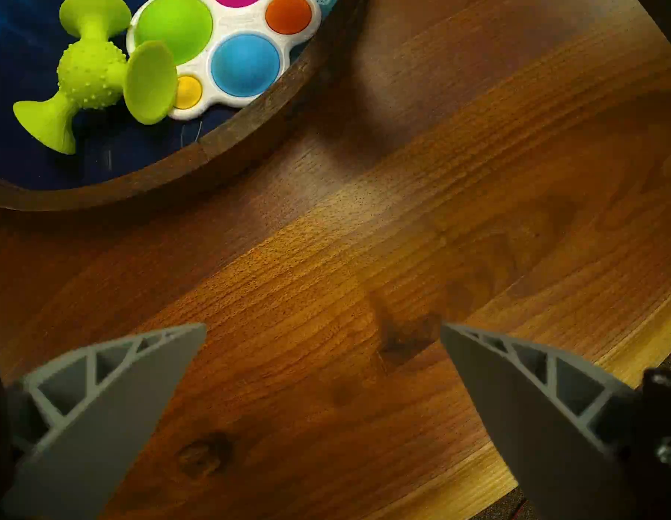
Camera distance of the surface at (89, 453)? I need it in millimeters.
64 millimeters
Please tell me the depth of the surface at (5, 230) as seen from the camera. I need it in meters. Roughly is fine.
0.24 meters
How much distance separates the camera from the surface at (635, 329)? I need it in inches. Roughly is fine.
10 inches
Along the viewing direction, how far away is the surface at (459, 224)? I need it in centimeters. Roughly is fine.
26 centimeters
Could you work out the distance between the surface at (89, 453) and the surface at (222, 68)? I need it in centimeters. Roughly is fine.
24 centimeters
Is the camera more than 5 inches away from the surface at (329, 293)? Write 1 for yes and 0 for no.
1
